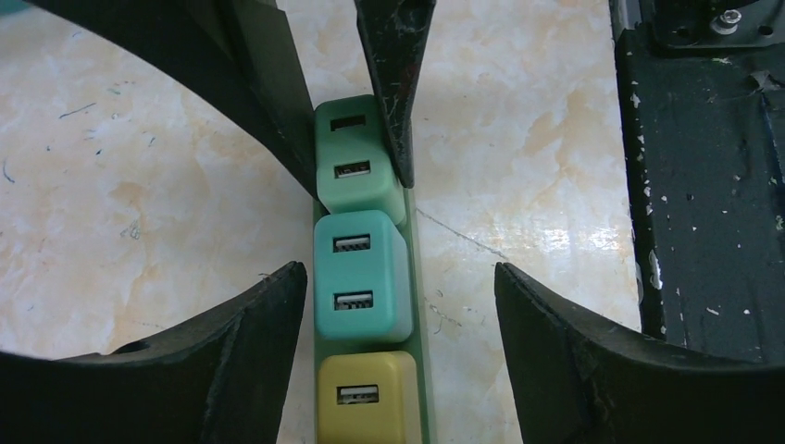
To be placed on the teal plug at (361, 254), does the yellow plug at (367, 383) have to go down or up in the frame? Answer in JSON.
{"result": "up"}
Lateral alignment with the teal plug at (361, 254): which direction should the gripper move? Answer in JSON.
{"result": "left"}
